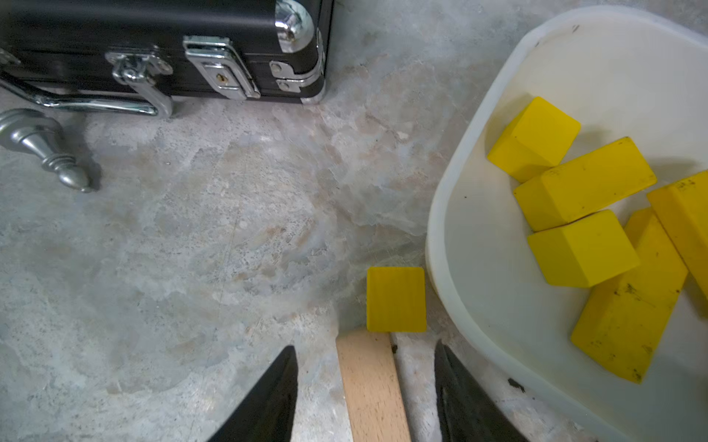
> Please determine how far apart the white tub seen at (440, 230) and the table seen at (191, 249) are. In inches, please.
6.1 inches
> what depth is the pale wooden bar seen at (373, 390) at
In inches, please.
5.1 inches
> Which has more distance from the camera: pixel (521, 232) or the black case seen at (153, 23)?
pixel (521, 232)
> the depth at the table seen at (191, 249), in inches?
6.3 inches
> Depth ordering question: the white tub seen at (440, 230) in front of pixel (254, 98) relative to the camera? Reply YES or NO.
YES
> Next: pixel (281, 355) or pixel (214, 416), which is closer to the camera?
pixel (281, 355)
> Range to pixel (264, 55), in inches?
5.2 inches
